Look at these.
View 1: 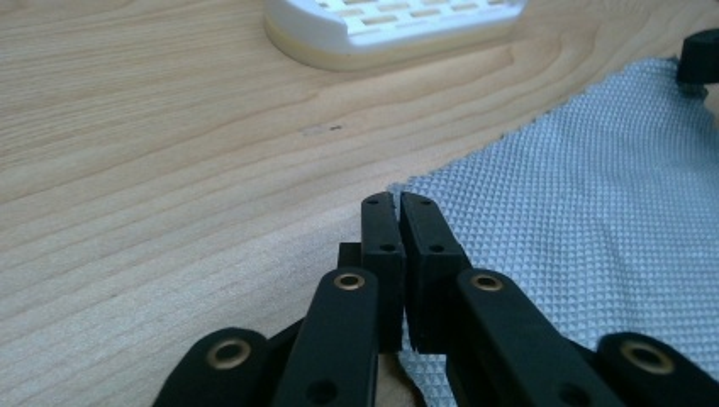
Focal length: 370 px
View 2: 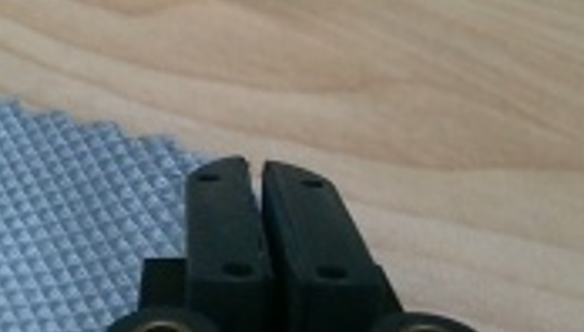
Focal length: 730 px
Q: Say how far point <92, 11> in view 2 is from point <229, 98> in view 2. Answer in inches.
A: approx 1.7 inches
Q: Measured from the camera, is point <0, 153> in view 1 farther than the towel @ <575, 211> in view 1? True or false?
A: False
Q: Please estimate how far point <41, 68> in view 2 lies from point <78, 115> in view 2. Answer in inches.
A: Around 0.7 inches.
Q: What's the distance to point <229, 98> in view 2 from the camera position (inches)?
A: Depth: 6.2 inches.
